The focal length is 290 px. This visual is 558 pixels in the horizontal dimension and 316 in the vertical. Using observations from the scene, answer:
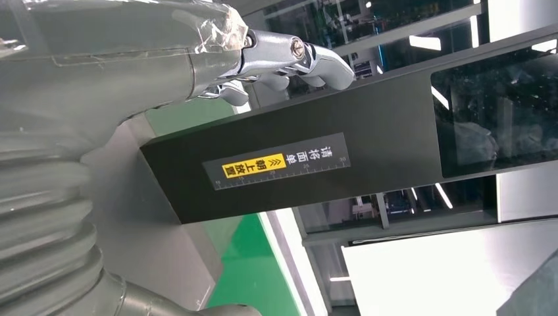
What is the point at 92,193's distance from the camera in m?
0.337

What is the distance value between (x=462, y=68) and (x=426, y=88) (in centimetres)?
3.7

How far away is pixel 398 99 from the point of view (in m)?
0.317

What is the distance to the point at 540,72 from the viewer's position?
28.0 cm

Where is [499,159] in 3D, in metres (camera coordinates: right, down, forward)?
(0.255, 0.000, 0.324)

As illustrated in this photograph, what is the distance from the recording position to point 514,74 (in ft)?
0.936

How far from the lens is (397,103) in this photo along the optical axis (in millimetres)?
319

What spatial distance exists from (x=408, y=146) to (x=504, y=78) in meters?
0.113

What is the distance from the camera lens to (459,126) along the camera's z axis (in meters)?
0.316

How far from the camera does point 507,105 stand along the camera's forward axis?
0.978ft

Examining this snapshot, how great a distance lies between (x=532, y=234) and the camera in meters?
2.512

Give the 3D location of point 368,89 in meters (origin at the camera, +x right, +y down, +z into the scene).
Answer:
(0.102, -0.078, 0.319)

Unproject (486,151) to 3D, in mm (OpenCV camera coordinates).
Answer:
(238, -9, 322)

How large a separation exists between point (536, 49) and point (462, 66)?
63mm

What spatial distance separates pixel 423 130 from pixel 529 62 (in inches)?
4.44

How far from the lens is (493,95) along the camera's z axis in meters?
0.297

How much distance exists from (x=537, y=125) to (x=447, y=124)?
8.9 centimetres

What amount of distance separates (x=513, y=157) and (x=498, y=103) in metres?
0.070
